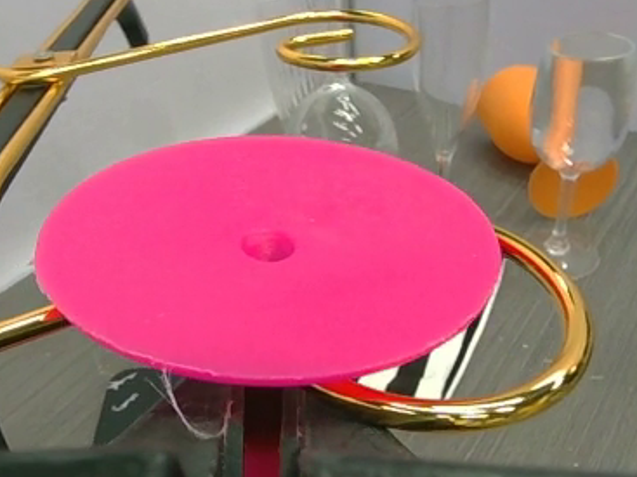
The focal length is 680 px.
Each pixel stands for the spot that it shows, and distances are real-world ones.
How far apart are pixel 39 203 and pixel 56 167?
0.039 m

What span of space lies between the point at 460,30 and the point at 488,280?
419mm

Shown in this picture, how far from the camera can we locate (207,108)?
0.796 metres

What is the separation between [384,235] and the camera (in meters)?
0.115

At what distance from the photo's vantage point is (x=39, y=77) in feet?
0.689

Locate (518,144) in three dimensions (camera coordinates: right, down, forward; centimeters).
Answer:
(19.1, -9.0, 67.4)

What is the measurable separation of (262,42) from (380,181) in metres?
0.756

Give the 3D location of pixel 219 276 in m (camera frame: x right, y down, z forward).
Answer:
(-0.015, 0.006, 0.103)

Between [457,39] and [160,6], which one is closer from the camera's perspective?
[457,39]

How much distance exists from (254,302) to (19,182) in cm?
58.5

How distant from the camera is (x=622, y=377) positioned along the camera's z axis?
467 mm

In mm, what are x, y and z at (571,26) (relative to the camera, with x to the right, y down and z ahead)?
(286, -239, 797)

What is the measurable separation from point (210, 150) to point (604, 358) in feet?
1.381

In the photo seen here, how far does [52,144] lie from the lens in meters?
0.632

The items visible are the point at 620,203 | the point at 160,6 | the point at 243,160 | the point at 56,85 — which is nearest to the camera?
the point at 243,160

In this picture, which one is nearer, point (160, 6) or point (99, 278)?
point (99, 278)

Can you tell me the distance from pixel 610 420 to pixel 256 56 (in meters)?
0.591

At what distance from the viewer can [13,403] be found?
480mm

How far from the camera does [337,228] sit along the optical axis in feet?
0.383

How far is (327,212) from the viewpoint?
0.121m

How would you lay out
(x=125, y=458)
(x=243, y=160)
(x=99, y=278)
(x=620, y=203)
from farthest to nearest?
1. (x=620, y=203)
2. (x=243, y=160)
3. (x=99, y=278)
4. (x=125, y=458)

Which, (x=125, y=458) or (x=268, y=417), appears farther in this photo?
(x=268, y=417)

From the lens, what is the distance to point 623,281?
548 millimetres
